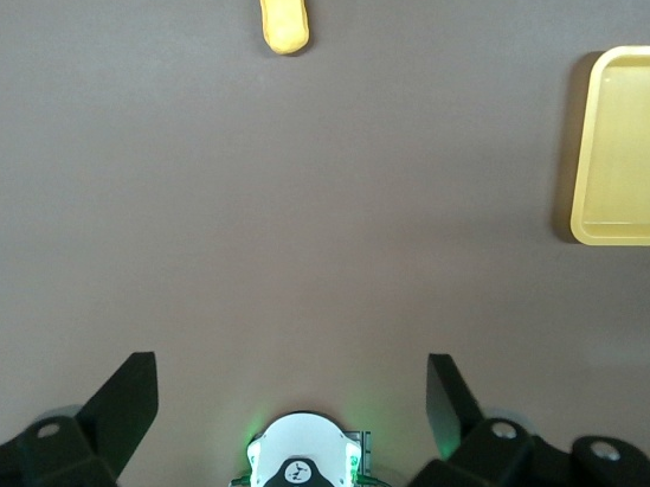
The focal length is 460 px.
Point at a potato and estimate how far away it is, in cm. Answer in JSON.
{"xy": [284, 14], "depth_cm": 53.7}
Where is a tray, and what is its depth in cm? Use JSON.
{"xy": [585, 158], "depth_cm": 60.8}
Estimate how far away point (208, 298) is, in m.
0.685
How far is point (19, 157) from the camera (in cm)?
64.0
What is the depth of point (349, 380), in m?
0.710
